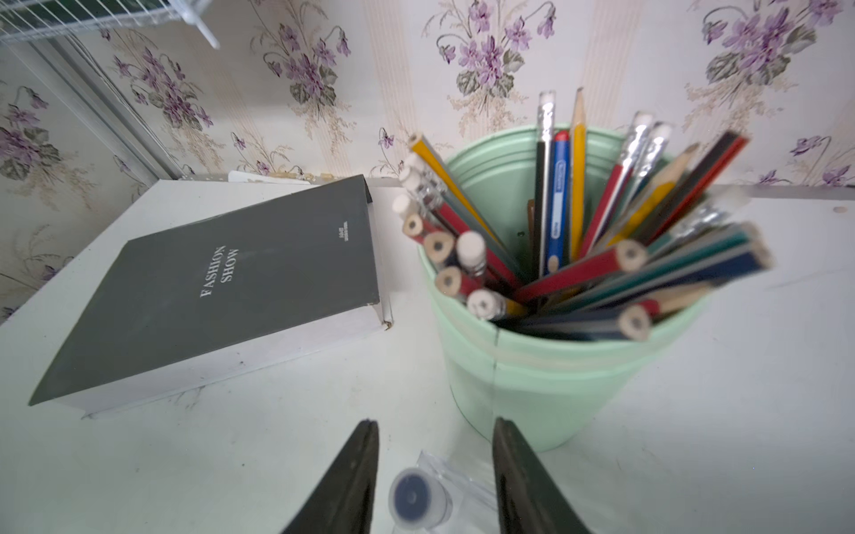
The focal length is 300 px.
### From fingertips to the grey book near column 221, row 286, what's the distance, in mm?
The gap is 252 mm.

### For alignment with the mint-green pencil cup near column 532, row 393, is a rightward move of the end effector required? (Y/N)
Y

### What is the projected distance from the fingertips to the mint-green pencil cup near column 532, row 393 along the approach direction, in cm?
Around 1.0 cm forward.

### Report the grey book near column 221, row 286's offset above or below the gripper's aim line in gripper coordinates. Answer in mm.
The gripper should go 45 mm down.

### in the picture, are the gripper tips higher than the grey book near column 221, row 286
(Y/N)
N.

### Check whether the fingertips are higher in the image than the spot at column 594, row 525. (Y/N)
Y.

